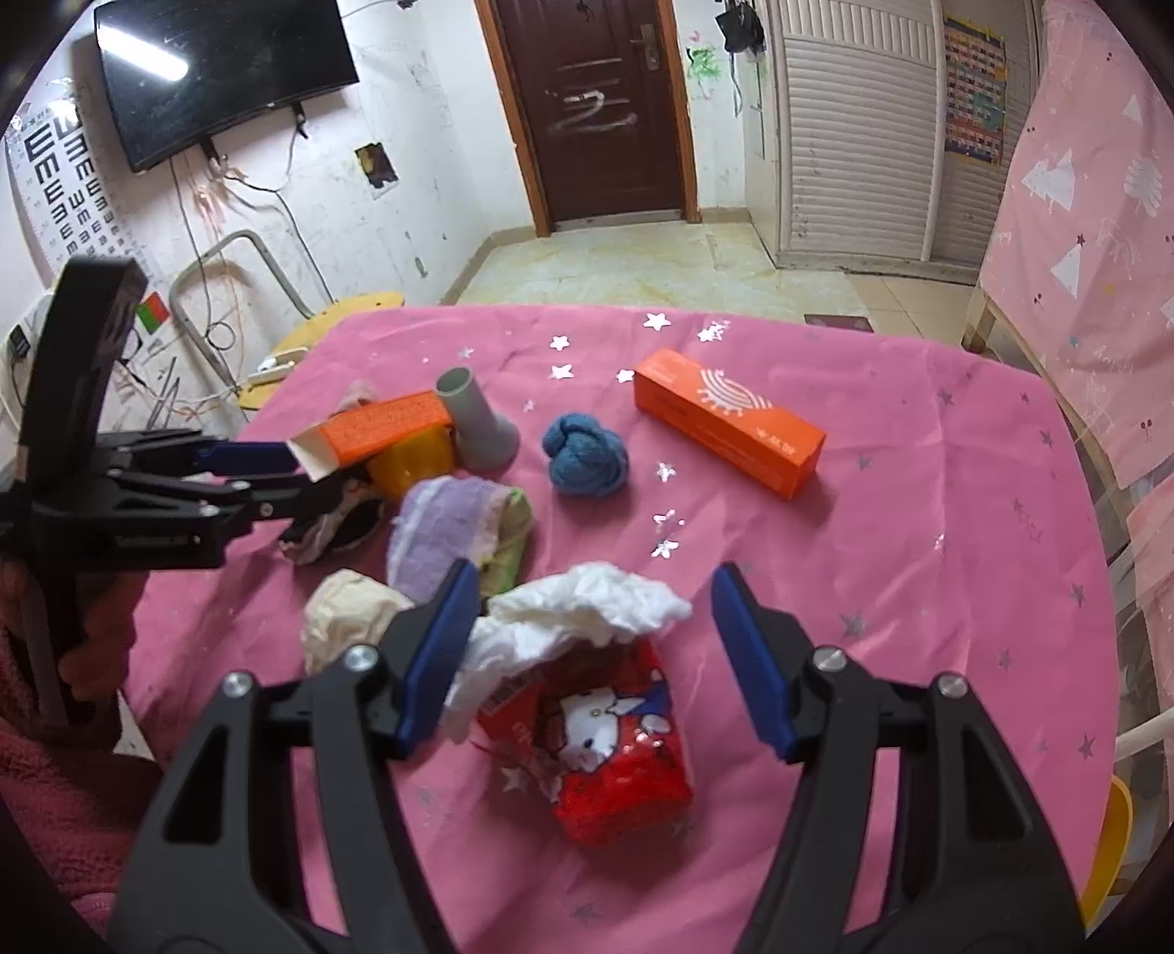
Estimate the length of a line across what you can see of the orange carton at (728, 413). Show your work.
Physical size ≈ 3.2 cm
Edge pixels: (707, 449), (745, 387)
Apparent size = sqrt((745 - 707)^2 + (449 - 387)^2) = 73 px
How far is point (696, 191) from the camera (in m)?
2.04
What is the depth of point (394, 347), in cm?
31.1
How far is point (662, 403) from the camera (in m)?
0.21
